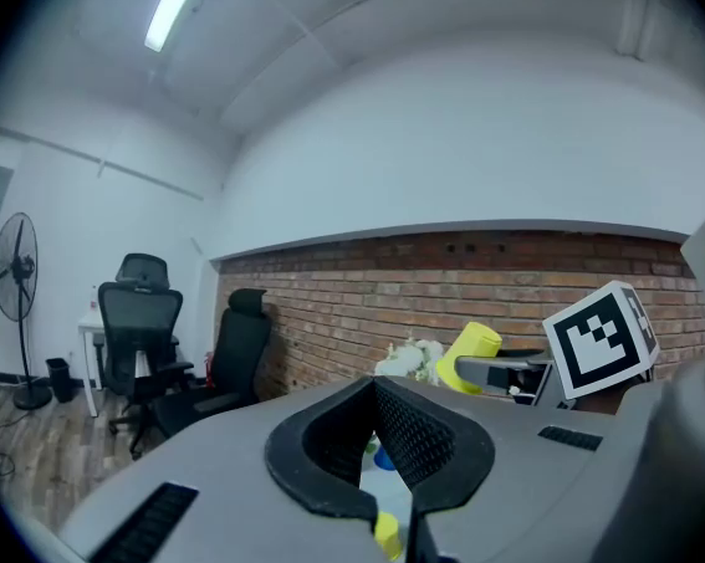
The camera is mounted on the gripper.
**Question:** Which lies at the greater depth: the spot at pixel 331,361 or the spot at pixel 289,203?
**Answer:** spot at pixel 289,203

**Question:** what is distance of the spot at pixel 517,413 to the camera
Answer in inches. No need to be exact.
**Answer:** 2

**Question:** Determine the additional camera distance of the spot at pixel 272,142 over the spot at pixel 361,174. Answer in inches. No need to be exact.
**Answer:** 26

**Question:** distance camera the spot at pixel 302,341
Answer in inches. No need to be exact.
**Answer:** 42

**Question:** Give me the depth of the spot at pixel 359,395. Answer in inches. No need to be exact.
**Answer:** 4

**Question:** Estimate the true distance between the spot at pixel 302,341 and the spot at pixel 331,361. Answer in inches. No need to be exact.
**Answer:** 9

